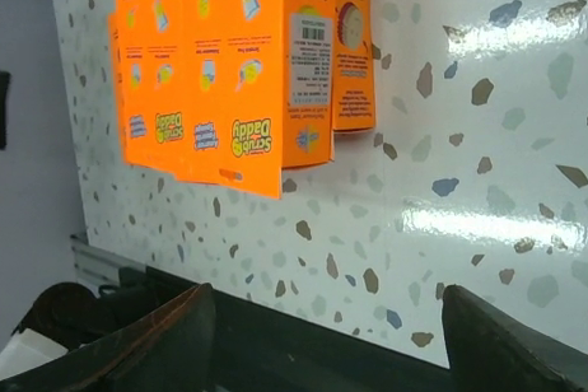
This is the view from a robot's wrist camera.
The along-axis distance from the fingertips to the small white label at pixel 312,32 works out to 18.2 centimetres.
